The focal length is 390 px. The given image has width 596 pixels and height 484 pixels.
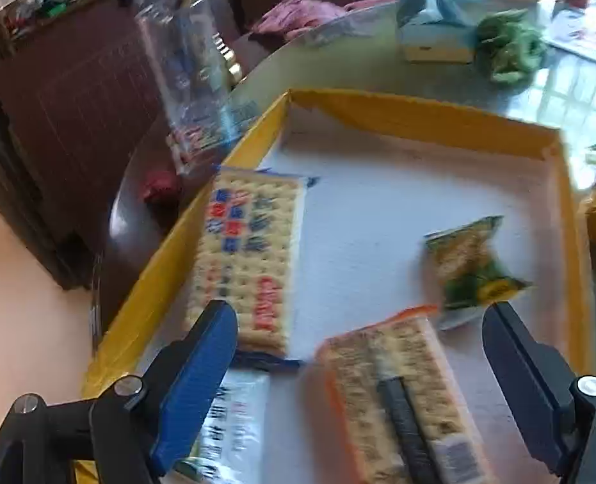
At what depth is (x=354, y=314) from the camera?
0.220 metres

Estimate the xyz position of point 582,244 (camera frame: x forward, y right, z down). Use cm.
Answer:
(17.6, 15.5, 0.5)

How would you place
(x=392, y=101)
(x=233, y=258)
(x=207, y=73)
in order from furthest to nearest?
(x=207, y=73)
(x=392, y=101)
(x=233, y=258)

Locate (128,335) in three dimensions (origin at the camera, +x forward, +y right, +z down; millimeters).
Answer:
(197, -93, 52)

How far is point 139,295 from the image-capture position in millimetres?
201

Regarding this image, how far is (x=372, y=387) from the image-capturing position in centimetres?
17.2

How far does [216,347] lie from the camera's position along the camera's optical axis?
103 mm

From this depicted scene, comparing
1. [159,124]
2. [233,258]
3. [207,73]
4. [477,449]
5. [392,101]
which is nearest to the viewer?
[477,449]

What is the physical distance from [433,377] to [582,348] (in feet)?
0.245

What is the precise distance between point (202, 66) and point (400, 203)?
0.265m

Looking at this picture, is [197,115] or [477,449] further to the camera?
[197,115]

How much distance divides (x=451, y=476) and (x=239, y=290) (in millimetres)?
137

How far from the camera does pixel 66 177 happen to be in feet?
3.382

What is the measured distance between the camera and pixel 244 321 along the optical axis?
0.198 meters

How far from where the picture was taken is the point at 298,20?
54.7 cm

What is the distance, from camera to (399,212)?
0.259m

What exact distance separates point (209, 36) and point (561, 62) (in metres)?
0.437

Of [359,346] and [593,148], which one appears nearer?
[359,346]

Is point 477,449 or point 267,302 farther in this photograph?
point 267,302

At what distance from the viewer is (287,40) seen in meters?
0.550

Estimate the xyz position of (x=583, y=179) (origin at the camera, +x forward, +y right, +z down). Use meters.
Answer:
(0.269, 0.241, -0.049)

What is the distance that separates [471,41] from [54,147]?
3.571 ft

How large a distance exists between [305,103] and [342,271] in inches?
5.94
